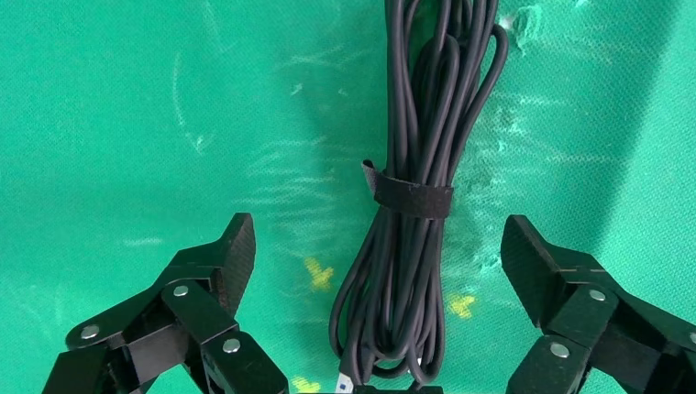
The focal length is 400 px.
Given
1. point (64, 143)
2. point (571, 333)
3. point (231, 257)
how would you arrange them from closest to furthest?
1. point (571, 333)
2. point (231, 257)
3. point (64, 143)

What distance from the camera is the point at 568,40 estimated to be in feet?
0.476

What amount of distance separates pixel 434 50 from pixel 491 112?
0.119ft

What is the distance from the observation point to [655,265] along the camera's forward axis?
0.158 metres

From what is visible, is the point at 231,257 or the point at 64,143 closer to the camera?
the point at 231,257

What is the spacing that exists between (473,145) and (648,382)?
0.307 feet

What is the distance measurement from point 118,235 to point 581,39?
209 millimetres

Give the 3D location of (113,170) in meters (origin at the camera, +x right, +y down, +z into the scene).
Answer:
(-0.104, -0.012, 0.178)

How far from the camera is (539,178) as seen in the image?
156mm

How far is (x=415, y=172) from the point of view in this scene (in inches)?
5.46

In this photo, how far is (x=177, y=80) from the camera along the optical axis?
0.166m

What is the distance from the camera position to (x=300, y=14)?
0.155 m

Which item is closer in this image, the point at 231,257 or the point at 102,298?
the point at 231,257

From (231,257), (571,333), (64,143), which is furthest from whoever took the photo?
(64,143)

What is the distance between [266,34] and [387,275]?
10.5cm

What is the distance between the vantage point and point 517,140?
0.506ft

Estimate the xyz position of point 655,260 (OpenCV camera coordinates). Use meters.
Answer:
(0.124, 0.026, 0.157)

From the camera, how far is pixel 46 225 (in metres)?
0.187

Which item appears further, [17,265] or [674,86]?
[17,265]

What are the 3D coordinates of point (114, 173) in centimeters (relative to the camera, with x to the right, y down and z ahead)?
(-10.4, -1.0, 17.8)

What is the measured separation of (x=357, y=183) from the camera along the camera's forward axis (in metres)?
0.166

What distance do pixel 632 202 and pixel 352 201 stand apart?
11.1 centimetres

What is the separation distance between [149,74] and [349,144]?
3.47 inches
